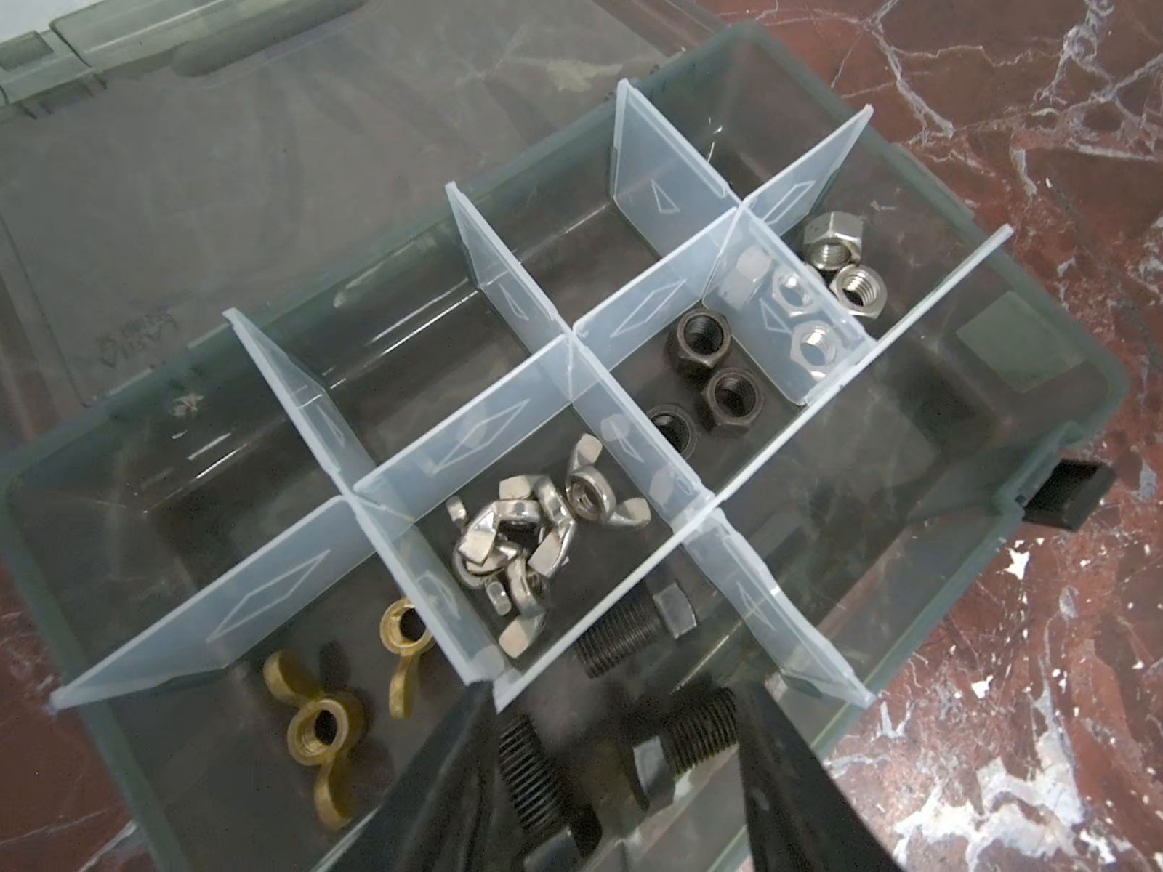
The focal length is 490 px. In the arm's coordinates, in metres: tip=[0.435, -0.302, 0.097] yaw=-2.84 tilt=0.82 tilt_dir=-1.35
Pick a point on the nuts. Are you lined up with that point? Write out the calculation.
Nuts: pixel (834, 264)
Going straight down, the gripper lands at: (601, 679)
Error right in the picture ≈ 0.103 m
Error up in the picture ≈ 0.155 m
Picture right, in the arm's axes = (cos(yaw), sin(yaw)) = (cos(-2.84), sin(-2.84)) = (-0.955, -0.297)
Picture up, in the arm's axes = (-sin(yaw), cos(yaw)) = (0.297, -0.955)
Move = error right · picture right + error up · picture up = 0.103 · (-0.955, -0.297) + 0.155 · (0.297, -0.955) = (-0.052, -0.179) m
Goal = tip + move = (0.435, -0.302) + (-0.052, -0.179) = (0.383, -0.481) m
Distance to move = √((-0.052)² + (-0.179)²) = 0.186 m
Lined up (within 0.02 m)? 0.186 ≥ 0.02, so no
